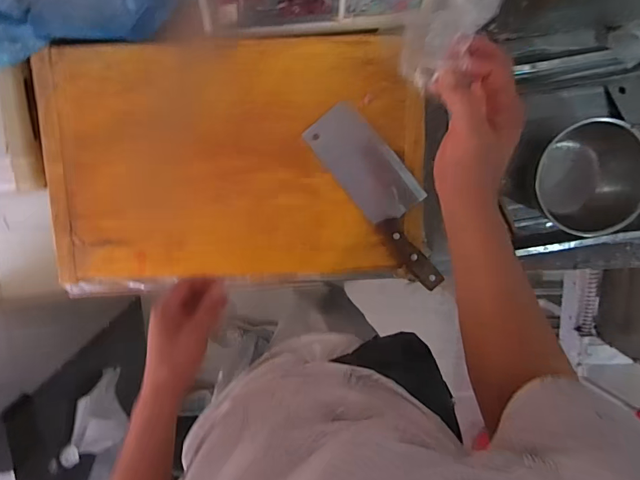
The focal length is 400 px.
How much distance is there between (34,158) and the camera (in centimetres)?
59.6

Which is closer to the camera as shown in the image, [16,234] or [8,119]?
[8,119]

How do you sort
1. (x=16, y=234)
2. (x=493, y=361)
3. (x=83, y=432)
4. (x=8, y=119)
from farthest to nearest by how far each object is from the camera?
(x=16, y=234)
(x=83, y=432)
(x=8, y=119)
(x=493, y=361)

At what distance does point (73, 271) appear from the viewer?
1.977 feet

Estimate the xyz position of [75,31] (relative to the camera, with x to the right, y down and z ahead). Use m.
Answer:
(-0.341, -0.291, 0.520)

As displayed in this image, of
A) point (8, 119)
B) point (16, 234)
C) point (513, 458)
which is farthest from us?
point (16, 234)

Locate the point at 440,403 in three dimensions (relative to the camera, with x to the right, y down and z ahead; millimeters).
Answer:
(160, 223, 576)

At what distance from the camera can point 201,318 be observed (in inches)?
18.62

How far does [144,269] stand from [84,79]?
0.987ft

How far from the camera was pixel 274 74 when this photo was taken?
0.591 metres

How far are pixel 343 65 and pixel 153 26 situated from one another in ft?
0.915

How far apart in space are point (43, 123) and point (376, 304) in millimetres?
990

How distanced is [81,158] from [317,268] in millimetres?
405

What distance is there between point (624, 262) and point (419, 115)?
469 millimetres

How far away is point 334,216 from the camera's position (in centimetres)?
62.9

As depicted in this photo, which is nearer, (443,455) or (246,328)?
(443,455)

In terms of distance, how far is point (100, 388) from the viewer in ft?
3.233

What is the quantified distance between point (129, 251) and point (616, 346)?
1.190 metres

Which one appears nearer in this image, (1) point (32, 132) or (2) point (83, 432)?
(1) point (32, 132)

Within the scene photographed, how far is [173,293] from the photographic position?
45.9 centimetres

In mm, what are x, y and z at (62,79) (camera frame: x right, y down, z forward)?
(-384, -239, 554)

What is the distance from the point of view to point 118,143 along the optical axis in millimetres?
584

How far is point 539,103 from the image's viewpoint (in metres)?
0.727
